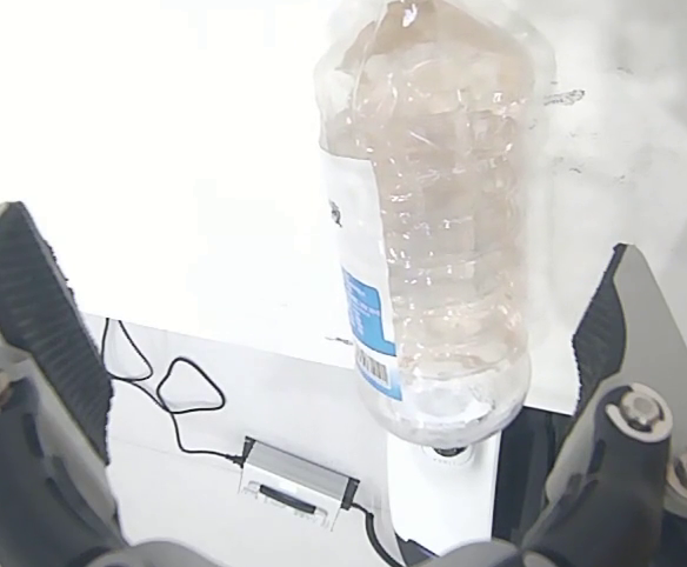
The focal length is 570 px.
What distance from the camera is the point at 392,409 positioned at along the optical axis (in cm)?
20.6

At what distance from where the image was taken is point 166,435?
57.15 inches

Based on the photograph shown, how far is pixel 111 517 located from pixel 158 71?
0.19 metres

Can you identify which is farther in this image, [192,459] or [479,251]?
[192,459]

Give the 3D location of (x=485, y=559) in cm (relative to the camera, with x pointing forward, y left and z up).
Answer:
(6.7, -1.6, -3.1)

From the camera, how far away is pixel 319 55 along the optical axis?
0.665 feet

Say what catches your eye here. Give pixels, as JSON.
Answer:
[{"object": "clear water bottle", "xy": [431, 184]}]

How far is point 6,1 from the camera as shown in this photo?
8.77 inches

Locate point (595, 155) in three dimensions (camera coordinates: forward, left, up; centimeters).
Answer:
(19.8, -9.0, 4.5)

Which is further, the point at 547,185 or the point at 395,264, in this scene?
the point at 547,185

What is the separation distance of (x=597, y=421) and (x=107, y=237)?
258mm

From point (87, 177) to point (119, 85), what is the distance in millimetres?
56

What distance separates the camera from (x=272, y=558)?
160.3cm

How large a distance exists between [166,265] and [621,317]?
22.9 cm

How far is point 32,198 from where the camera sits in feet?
0.93

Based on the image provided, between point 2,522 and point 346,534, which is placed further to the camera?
point 346,534

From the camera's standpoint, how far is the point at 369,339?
197mm

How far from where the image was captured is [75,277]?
1.013 ft
